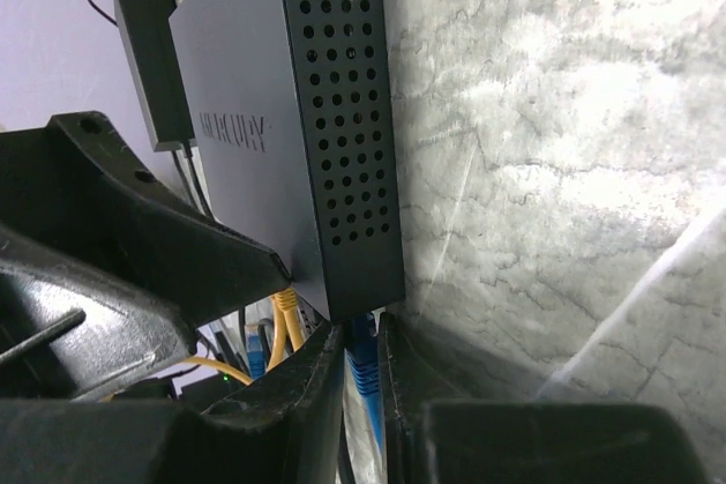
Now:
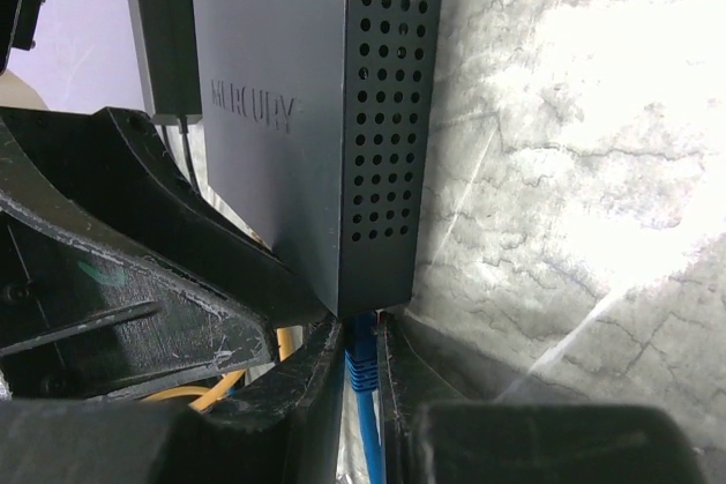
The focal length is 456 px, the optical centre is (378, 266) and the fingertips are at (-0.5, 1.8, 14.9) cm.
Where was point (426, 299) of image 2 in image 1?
[431, 318]
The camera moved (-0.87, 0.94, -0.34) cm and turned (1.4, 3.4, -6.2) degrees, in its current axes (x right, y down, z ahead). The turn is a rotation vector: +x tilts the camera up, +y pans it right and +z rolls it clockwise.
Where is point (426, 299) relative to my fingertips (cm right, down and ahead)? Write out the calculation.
Match in image 1: (431, 318)
Lens distortion: small
Without the rotation = (431, 318) rotated by (-1.4, -3.4, 6.2) degrees = (397, 333)
Disparity in y = 333 - 299 = 34 px
Pixels from centre = 333 - 266 = 67 px
Depth = (focal length * move down - pixels from centre * move ahead) / disparity = (456 * 0.94 - 67 * (-0.34)) / 34 = (428.64 - (-22.78)) / 34 = 451.42 / 34 = 13.3 cm
Right of the camera = (x - centre x) * depth / focal length = (426 - 378) * 13.3 / 456 = 1.4 cm
Down from the camera = (y - centre y) * depth / focal length = (299 - 266) * 13.3 / 456 = 1.0 cm
Offset = (right, down, depth) - fingertips = (1.4, 1.0, 13.3) - (-0.5, 1.8, 14.9) = (1.9, -0.8, -1.6) cm
Between the fingers? maybe
